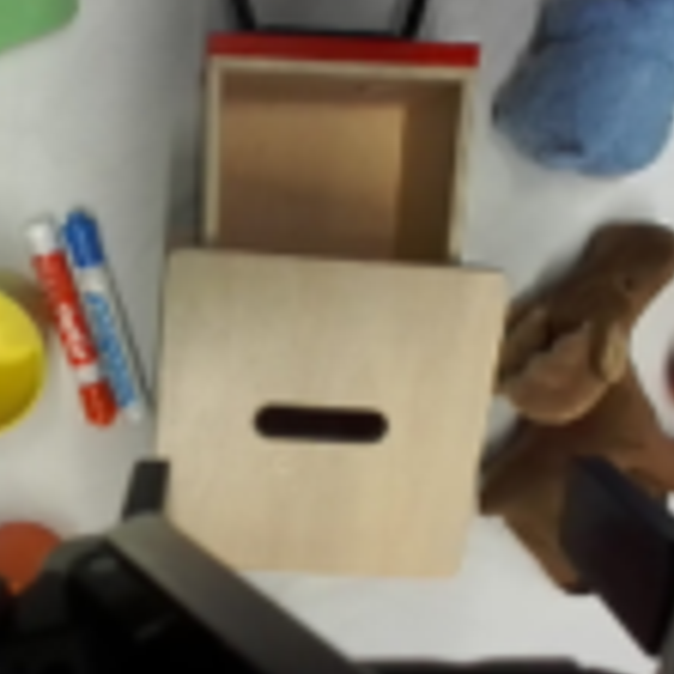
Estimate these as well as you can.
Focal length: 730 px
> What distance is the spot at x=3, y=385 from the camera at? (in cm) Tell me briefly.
The range from the camera to the spot at x=3, y=385 is 39.8 cm.
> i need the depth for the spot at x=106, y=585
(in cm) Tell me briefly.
In camera coordinates, the spot at x=106, y=585 has a depth of 9.6 cm.
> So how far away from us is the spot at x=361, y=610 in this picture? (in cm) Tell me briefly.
The spot at x=361, y=610 appears at a camera distance of 51.5 cm.
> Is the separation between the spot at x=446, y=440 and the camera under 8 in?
no
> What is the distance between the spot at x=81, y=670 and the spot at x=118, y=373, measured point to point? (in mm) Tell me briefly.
As the crow flies, the spot at x=81, y=670 to the spot at x=118, y=373 is 340 mm.
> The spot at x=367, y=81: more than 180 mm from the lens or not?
yes
